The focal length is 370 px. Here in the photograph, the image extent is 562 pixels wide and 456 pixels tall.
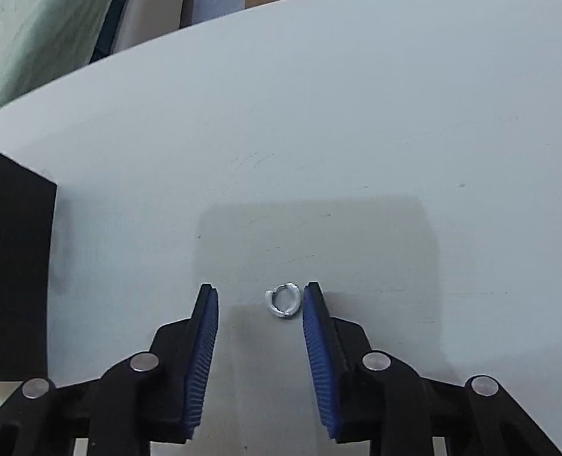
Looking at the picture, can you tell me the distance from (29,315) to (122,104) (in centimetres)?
13.1

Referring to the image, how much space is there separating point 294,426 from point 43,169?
0.208m

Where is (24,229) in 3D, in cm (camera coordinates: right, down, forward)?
(-13.6, 0.3, 15.9)

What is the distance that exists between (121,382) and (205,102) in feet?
0.468

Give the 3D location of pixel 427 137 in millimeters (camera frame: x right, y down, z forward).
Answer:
(60, -36, 137)

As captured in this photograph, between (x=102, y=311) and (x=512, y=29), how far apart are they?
0.805ft

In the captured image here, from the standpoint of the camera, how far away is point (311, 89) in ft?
0.518

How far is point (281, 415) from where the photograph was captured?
0.125 meters

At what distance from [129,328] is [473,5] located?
0.766 ft

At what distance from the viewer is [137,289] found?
0.156m

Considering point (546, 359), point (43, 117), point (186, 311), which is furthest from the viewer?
point (43, 117)

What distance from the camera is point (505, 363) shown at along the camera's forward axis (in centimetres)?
10.7

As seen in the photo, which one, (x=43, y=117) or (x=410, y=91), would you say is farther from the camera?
(x=43, y=117)

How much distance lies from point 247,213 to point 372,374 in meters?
0.091

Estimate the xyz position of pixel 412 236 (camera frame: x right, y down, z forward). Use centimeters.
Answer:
(4.9, 0.4, 13.0)

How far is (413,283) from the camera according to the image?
125 millimetres

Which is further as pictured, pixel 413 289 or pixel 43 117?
pixel 43 117

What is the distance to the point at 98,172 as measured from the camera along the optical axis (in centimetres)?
18.2

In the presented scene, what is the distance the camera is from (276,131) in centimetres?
15.7

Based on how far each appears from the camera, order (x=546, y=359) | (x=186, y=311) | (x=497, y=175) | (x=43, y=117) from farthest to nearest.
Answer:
1. (x=43, y=117)
2. (x=186, y=311)
3. (x=497, y=175)
4. (x=546, y=359)

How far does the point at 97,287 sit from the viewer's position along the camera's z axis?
0.531 ft

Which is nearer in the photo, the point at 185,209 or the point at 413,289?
the point at 413,289

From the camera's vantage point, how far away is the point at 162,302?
15.1 cm
